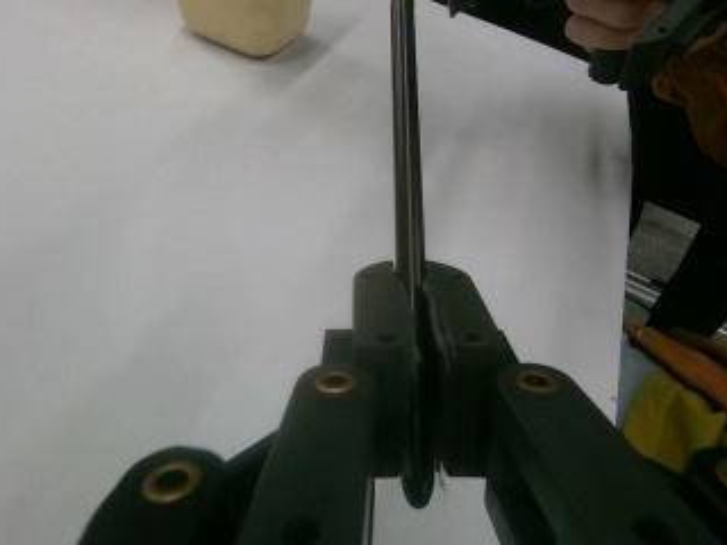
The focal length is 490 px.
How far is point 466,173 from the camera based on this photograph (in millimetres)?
338

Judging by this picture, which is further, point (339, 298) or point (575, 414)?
point (339, 298)

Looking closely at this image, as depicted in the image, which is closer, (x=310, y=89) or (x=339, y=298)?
(x=339, y=298)

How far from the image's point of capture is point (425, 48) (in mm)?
454

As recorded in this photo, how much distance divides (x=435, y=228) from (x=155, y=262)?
154mm

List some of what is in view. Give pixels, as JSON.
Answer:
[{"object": "cup", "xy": [244, 23]}, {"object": "rod", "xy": [403, 137]}]

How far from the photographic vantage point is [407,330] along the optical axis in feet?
0.28

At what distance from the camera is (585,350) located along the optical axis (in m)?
0.26

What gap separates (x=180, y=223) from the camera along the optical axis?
24.9 centimetres

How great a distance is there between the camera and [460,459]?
81mm

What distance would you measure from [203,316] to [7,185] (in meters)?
0.12

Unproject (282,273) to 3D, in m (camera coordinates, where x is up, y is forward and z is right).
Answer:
(-0.001, 0.244, -0.040)

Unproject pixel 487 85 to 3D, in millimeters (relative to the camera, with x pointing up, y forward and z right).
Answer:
(165, 434, 109)

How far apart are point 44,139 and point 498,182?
0.28 meters

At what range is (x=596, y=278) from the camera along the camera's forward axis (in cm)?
29.8

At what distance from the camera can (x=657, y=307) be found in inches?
20.71

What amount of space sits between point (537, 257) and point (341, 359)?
0.24 metres
